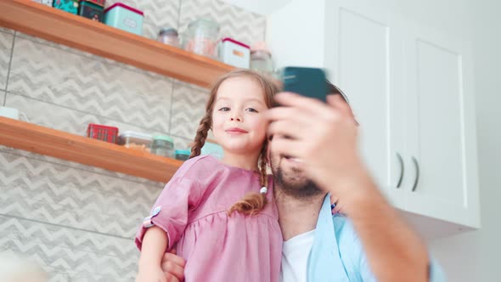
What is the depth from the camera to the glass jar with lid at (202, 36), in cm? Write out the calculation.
Edge pixels: (202, 18), (202, 55)
Physical size across the line of sight ≈ 16.4 cm
Size in the image = 55 − 18 = 37 px
Focal length ≈ 710 px
Distance from the camera = focal length × physical size / size in the image = 710 × 16.4 / 37 = 314.7 cm
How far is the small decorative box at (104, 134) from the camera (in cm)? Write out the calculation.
Edge pixels: (86, 130), (118, 135)
Physical size across the line of sight ≈ 12.1 cm
Size in the image = √((118 − 86)² + (135 − 130)²) = 32 px
Distance from the camera = focal length × physical size / size in the image = 710 × 12.1 / 32 = 268.5 cm
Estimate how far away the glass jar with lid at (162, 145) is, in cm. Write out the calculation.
Edge pixels: (151, 147), (174, 147)
Physical size across the line of sight ≈ 8.9 cm
Size in the image = 174 − 151 = 23 px
Distance from the camera = focal length × physical size / size in the image = 710 × 8.9 / 23 = 274.7 cm
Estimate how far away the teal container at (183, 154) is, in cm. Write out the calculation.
Edge pixels: (174, 154), (190, 154)
Physical size across the line of sight ≈ 6.2 cm
Size in the image = 190 − 174 = 16 px
Distance from the camera = focal length × physical size / size in the image = 710 × 6.2 / 16 = 275.1 cm
